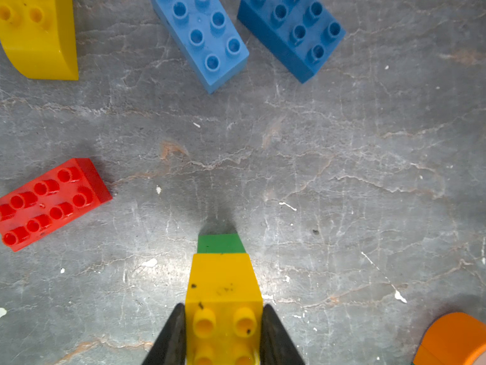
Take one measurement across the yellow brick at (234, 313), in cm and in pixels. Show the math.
Physical size ~ 3.0 cm
Edge pixels: (185, 313), (261, 313)
Size in the image = 261 - 185 = 76 px
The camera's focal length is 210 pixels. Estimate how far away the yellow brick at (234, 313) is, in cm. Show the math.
Distance from the camera = focal length * physical size / size in the image = 210 * 3.0 / 76 = 8.3 cm
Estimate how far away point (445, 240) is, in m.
0.19
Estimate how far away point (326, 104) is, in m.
0.16
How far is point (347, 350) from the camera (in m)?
0.19
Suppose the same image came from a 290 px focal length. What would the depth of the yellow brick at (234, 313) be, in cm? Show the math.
Distance from the camera = focal length * physical size / size in the image = 290 * 3.0 / 76 = 11.4 cm
